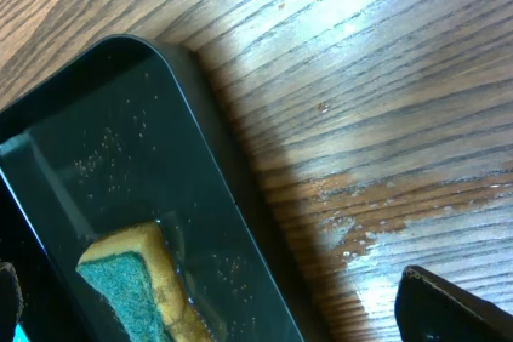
**Question:** How far do I need to slide sideways to line up with the sponge? Use inches. Use signs: + is left.
**Answer:** +1.7

**Question:** Determine if the end effector, advanced 3 inches along its pointing direction, would still be short of the sponge. Answer yes or no.
**Answer:** Yes.

